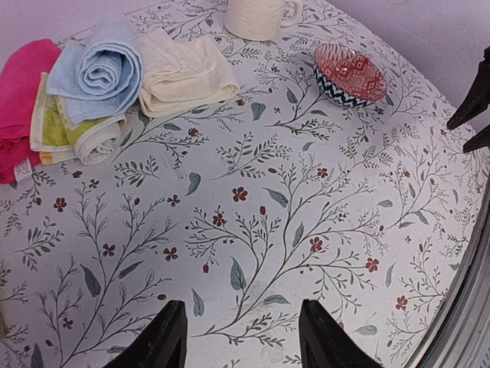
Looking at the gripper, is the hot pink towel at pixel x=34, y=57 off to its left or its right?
left

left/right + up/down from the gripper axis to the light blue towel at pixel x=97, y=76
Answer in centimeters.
14.4 left and 8.7 up

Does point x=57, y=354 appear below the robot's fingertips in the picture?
yes

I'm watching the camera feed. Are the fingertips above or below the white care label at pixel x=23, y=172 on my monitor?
below

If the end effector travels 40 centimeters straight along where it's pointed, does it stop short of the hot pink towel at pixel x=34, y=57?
no

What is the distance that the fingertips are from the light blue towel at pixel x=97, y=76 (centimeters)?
24.5

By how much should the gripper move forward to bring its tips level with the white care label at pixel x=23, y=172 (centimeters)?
15.3

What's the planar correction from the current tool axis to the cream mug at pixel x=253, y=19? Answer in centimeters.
1.5 right and 16.4 up

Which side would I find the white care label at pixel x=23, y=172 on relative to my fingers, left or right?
left

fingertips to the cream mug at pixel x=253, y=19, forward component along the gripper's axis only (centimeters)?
38.1

